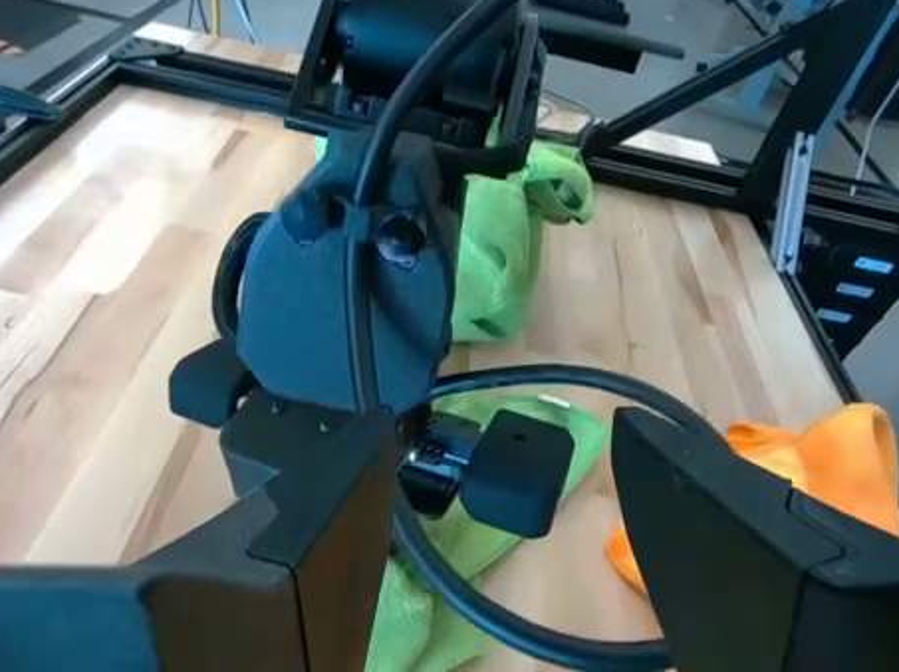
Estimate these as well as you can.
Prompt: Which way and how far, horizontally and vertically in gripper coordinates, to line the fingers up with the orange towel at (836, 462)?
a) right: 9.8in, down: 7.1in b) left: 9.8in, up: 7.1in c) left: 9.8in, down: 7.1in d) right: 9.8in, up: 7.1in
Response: a

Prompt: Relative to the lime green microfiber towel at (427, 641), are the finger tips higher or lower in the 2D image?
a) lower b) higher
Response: b

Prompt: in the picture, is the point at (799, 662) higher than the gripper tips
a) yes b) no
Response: b

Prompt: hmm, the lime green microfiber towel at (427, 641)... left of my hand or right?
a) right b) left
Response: b

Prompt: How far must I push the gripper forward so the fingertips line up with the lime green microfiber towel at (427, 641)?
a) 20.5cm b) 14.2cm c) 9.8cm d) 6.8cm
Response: b

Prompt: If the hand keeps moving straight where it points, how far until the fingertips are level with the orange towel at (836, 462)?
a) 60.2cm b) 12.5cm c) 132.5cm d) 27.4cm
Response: d

